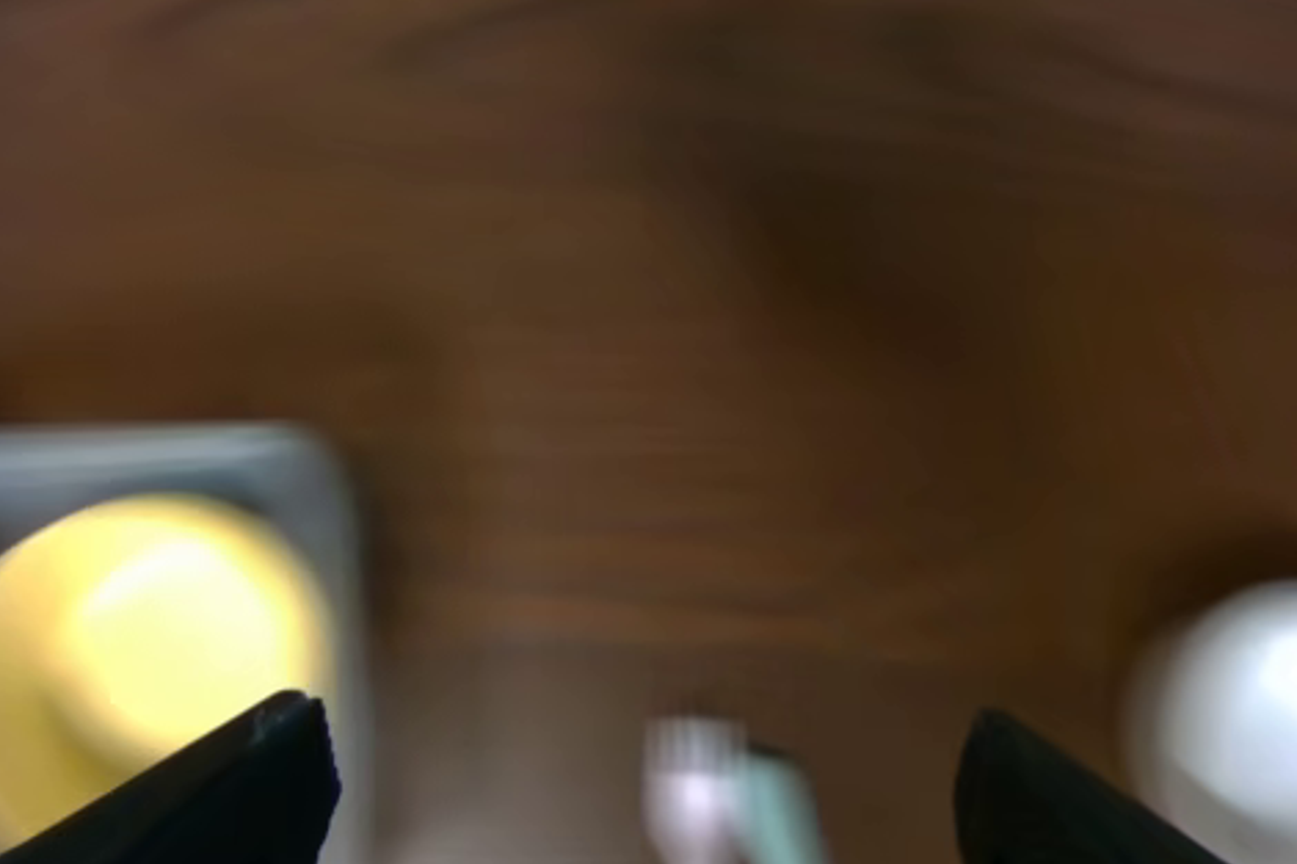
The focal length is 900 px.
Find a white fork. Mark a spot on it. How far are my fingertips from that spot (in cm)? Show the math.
Where the fingertips would meet: at (630, 775), depth ≈ 9.5 cm
White fork: at (691, 743), depth ≈ 35.3 cm
Forward = object depth − fingertip depth = 35.3 − 9.5 = 25.8 cm
Right of the fingertips ≈ 2.4 cm
Down from the fingertips ≈ 8.3 cm
Total distance = √(forward² + right² + down²) = √(25.8² + 2.4² + 8.3²) = 27.2 cm
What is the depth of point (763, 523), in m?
0.367
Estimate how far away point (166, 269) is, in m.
0.367
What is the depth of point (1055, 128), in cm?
39.9
